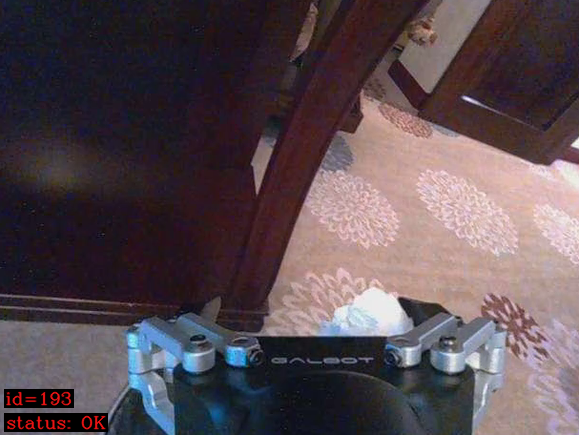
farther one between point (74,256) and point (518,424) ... point (518,424)
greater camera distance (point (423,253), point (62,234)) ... point (423,253)
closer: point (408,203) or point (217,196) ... point (217,196)
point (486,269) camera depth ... 119.0 centimeters
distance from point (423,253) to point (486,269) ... 24.3 centimeters
